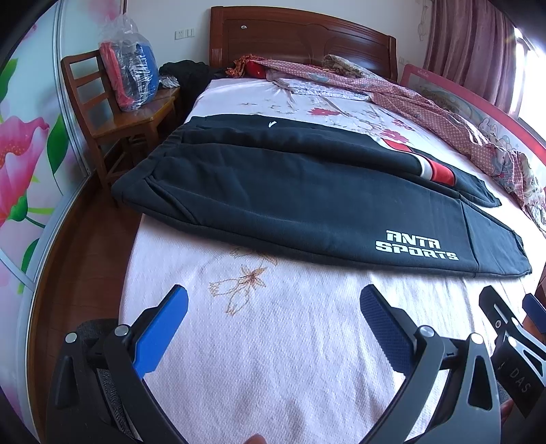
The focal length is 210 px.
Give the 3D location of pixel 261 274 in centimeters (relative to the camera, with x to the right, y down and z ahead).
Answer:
(-1.0, 4.2, 19.7)

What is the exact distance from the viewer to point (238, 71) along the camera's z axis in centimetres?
102.9

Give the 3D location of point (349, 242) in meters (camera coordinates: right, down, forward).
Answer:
(0.081, 0.013, 0.211)

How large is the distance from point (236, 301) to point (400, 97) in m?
1.232

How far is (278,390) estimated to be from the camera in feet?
0.419

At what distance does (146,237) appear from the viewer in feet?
0.702

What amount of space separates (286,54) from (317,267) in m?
1.861

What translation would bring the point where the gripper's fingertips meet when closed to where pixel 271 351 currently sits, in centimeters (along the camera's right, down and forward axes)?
(0.0, 6.2, 1.9)

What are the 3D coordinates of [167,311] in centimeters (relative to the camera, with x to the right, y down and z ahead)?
(-4.9, 3.8, 8.5)

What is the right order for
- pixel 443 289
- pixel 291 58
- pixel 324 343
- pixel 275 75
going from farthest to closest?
1. pixel 291 58
2. pixel 275 75
3. pixel 443 289
4. pixel 324 343

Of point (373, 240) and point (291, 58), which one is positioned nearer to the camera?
point (373, 240)

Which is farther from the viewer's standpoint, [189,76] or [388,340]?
[189,76]

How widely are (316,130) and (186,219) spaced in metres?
0.325

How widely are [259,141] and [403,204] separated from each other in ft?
0.826

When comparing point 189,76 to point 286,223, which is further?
point 189,76

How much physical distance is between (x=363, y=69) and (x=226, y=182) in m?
1.565

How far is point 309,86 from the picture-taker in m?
0.861

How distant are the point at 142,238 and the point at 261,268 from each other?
0.143m

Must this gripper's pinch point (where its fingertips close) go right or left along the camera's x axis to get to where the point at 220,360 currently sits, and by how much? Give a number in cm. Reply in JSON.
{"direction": "left", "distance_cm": 4.0}

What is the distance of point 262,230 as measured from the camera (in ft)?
0.688

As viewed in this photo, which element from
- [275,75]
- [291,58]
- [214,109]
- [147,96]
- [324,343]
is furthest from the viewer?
[291,58]

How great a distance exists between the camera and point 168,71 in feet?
3.529

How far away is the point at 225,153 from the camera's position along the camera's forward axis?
30.8cm

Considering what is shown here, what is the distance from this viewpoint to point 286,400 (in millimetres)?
122

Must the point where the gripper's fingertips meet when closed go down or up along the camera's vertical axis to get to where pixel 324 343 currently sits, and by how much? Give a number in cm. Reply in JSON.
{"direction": "down", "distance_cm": 6.0}

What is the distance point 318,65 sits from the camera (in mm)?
1396

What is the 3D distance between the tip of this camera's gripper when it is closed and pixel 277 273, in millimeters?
69
